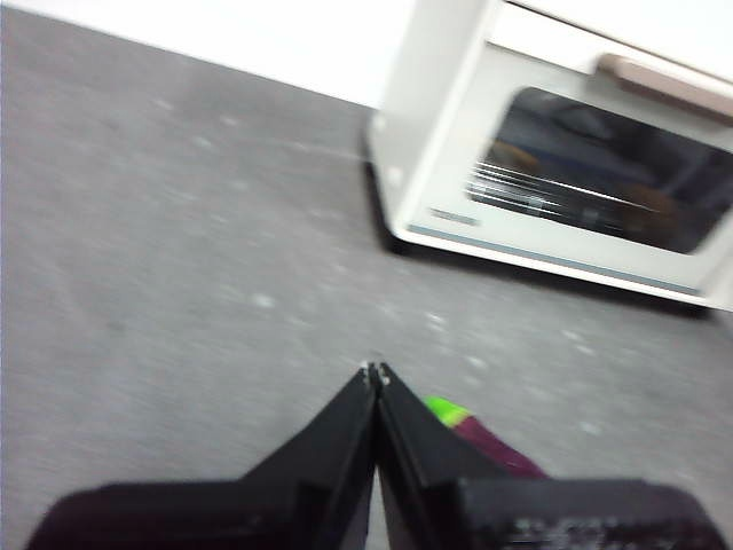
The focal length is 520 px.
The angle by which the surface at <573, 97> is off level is 86°.
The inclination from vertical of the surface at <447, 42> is 1°.
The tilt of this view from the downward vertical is 57°.
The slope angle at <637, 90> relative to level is 27°.
